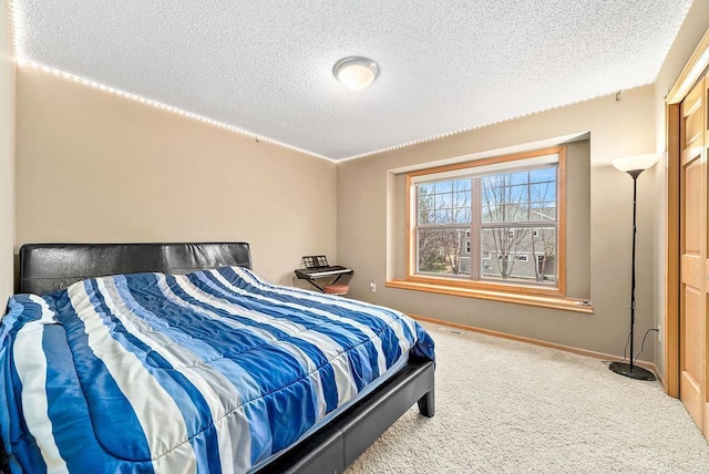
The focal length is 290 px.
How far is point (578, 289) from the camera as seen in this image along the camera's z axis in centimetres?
299

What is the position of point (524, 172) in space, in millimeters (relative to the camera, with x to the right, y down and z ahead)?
(2029, -773, 3484)

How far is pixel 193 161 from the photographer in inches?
122

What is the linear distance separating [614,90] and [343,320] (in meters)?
3.09

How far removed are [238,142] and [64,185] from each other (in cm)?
165

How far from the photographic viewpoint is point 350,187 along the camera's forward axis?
15.3ft

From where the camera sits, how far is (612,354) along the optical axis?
2.62 metres

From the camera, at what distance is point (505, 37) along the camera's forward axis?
190 centimetres

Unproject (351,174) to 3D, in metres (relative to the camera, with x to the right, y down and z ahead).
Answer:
(-0.04, -1.00, 4.64)

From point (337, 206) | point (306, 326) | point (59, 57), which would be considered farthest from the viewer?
point (337, 206)

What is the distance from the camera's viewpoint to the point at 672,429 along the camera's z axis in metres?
1.68

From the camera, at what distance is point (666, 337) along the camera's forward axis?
204cm

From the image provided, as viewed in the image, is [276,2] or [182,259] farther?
[182,259]

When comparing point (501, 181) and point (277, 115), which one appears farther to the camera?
point (501, 181)

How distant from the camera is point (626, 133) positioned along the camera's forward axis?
8.47ft

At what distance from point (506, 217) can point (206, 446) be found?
3698 millimetres

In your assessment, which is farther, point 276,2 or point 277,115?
point 277,115

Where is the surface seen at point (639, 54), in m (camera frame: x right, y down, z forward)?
(2.05, -1.31, 2.10)

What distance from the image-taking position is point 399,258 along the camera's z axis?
4.39 m

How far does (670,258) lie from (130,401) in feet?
10.1

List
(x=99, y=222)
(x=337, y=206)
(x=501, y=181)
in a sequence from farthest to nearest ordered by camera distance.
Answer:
1. (x=337, y=206)
2. (x=501, y=181)
3. (x=99, y=222)

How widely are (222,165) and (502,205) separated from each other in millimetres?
3386

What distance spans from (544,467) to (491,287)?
91.6 inches
